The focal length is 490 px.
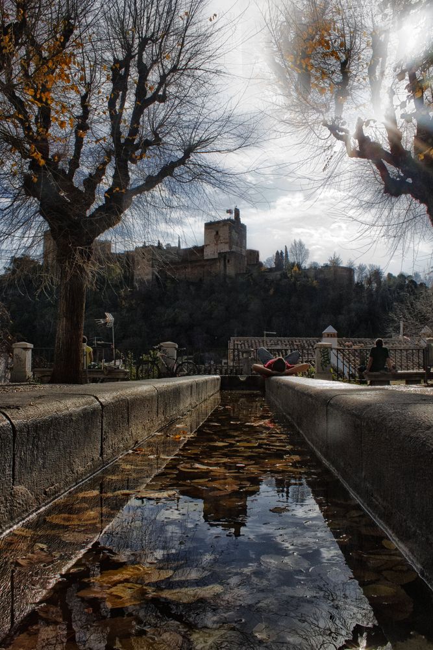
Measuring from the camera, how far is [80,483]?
2.97 metres

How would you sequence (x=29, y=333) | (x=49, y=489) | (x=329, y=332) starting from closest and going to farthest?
(x=49, y=489), (x=329, y=332), (x=29, y=333)

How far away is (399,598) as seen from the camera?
155cm

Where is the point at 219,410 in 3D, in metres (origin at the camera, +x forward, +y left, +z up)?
(7.99, -0.04, -1.40)

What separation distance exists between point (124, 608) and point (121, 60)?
9.28 meters

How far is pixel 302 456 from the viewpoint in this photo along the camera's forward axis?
3.86 meters

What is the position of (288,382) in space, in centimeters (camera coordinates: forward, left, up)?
(683, -101, -80)

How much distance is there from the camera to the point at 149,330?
75938mm

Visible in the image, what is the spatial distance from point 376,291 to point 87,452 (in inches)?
2927

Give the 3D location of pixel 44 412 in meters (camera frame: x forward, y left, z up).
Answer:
(2.48, 0.88, -0.44)

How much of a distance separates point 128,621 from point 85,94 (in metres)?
8.41

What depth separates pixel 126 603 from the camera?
149 cm

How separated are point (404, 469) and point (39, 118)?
25.7ft

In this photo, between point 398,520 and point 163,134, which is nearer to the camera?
point 398,520

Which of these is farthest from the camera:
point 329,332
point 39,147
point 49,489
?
point 329,332

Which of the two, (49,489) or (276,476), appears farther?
(276,476)

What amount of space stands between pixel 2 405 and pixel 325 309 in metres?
74.4

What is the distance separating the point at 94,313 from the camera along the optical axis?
74.3m

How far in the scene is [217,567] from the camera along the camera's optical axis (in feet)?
5.75

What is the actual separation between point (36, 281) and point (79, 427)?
6939mm

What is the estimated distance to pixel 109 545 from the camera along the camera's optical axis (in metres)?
1.97

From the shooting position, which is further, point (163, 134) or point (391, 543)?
point (163, 134)

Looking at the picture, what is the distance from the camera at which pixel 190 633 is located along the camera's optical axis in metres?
1.33
